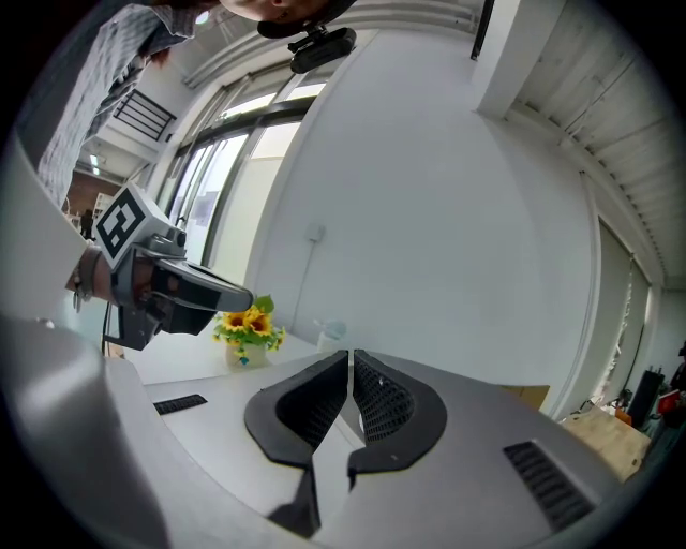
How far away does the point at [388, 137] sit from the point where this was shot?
approximately 74.4 cm
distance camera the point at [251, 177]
approximately 133.8 cm
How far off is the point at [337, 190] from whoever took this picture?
approximately 79.2 cm
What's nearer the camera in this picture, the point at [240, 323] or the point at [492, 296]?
the point at [240, 323]
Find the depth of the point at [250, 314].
approximately 41.2 cm
